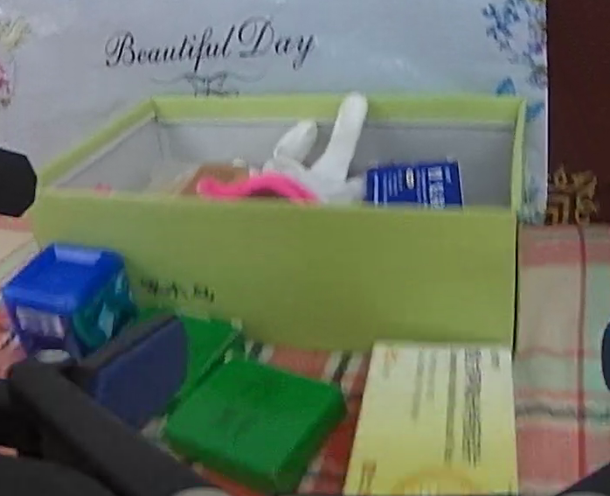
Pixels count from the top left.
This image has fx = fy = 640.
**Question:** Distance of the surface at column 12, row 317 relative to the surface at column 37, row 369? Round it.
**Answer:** Straight line: 0.27 m.

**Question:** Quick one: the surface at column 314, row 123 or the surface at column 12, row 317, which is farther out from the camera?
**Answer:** The farther one is the surface at column 314, row 123.

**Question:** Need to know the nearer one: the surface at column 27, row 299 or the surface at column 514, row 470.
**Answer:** The surface at column 514, row 470 is nearer.

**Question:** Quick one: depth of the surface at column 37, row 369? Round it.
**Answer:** Its depth is about 0.09 m.

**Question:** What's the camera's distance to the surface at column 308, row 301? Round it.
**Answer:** Approximately 0.33 m.

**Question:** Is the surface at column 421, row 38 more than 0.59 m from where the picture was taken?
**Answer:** No

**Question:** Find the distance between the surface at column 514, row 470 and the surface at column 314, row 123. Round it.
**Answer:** It comes to 0.28 m.

